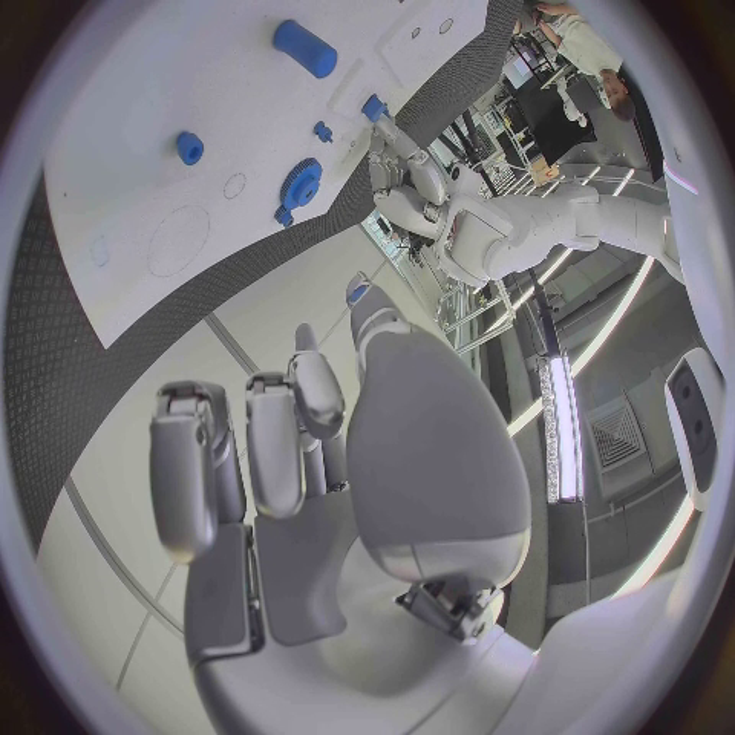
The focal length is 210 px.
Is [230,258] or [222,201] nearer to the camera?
[222,201]

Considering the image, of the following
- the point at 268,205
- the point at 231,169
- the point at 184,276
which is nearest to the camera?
the point at 231,169

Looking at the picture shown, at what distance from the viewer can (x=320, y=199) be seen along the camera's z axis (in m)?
0.32

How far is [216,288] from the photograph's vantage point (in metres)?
0.26

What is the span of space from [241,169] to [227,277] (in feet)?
0.54

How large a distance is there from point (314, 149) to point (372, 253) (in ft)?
3.29

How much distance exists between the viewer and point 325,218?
0.42m

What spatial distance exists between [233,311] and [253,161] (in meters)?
0.92

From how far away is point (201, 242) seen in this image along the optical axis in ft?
0.52

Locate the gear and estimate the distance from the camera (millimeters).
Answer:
[299,184], 208 millimeters

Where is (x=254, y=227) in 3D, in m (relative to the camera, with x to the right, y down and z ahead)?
(-0.137, -0.146, 0.225)

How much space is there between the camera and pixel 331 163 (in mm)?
241

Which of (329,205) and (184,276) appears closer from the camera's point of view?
(184,276)

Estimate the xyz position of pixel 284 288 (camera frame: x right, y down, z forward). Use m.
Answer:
(-0.395, -0.326, 1.004)

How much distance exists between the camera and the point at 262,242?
280mm

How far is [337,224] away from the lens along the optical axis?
1.749 feet

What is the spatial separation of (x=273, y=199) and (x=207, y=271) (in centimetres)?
11.0

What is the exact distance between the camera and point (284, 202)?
21.6cm
